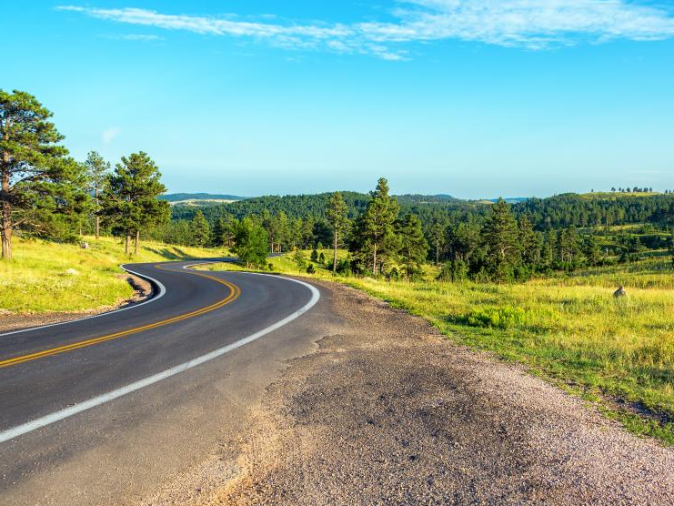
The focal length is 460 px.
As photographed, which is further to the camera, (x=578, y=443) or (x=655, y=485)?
(x=578, y=443)

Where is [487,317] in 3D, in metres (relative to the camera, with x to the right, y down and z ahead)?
(4.81, 2.04, 14.44)

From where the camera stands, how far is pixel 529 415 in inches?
250

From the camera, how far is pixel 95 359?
935 centimetres

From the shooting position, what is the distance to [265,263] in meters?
53.7

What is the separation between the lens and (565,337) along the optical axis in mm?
12230

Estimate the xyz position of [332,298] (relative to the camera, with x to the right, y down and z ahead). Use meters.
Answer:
(-0.14, 2.01, 20.91)

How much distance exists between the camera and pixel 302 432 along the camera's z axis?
5.94 m

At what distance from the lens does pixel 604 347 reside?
10.8m

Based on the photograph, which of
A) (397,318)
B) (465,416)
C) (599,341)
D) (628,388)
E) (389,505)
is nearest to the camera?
(389,505)

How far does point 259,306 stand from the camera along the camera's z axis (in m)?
18.1

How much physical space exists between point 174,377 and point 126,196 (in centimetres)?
5749

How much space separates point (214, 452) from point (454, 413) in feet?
10.6

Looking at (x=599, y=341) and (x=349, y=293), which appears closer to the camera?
(x=599, y=341)

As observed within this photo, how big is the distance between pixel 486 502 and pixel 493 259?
73.3 metres

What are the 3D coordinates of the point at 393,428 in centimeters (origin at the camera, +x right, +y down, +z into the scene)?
(74, 224, 598)

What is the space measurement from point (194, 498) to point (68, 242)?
6298 centimetres

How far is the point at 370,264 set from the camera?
65.6m

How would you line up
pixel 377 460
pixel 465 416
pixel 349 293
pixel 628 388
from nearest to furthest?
pixel 377 460, pixel 465 416, pixel 628 388, pixel 349 293

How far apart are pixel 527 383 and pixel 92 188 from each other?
78.5m

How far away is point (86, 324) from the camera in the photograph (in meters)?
13.6

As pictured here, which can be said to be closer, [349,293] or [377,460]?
[377,460]

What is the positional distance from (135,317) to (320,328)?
6.17m
